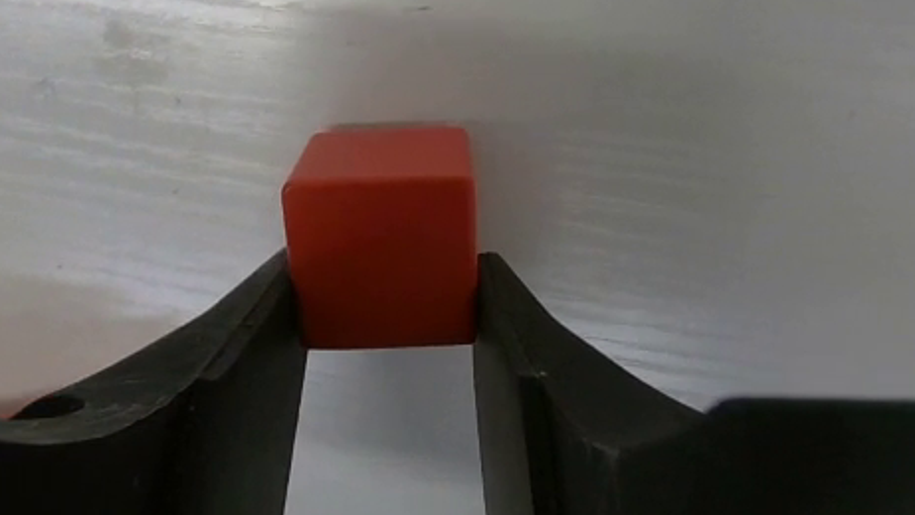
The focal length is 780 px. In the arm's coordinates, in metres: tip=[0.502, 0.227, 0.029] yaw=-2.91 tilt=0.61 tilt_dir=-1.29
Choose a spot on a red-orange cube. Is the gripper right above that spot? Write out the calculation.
Red-orange cube: at (381, 232)
Where the gripper would land: (389, 270)
Error right in the image ≈ 0.000 m
Error up in the image ≈ 0.014 m
Image right, in the arm's axes = (cos(yaw), sin(yaw)) = (cos(-2.91), sin(-2.91)) = (-0.973, -0.230)
Image up, in the arm's axes = (-sin(yaw), cos(yaw)) = (0.230, -0.973)
Move = error right × image right + error up × image up = 0.000 × (-0.973, -0.230) + 0.014 × (0.230, -0.973) = (0.003, -0.014) m
Target = tip + move = (0.502, 0.227) + (0.003, -0.014) = (0.505, 0.213) m
Distance to move = √(0.003² + (-0.014)²) = 0.014 m
Lined up (within 0.02 m)? 0.014 < 0.02, so yes
